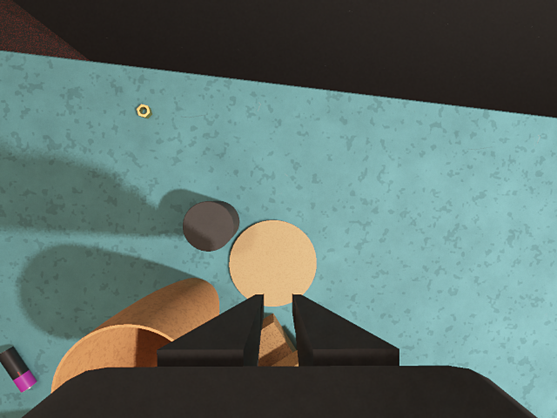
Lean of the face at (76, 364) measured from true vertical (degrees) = 1°
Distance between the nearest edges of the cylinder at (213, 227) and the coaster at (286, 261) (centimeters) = 0.5 centimeters
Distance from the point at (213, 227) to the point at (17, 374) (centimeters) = 28.6 centimeters
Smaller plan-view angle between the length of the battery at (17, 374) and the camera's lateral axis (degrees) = 60°
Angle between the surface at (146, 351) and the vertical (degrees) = 8°
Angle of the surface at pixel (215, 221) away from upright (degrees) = 90°
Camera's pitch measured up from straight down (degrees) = 4°
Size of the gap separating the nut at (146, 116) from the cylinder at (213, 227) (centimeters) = 11.8 centimeters
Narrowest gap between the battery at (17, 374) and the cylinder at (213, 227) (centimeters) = 25.0 centimeters
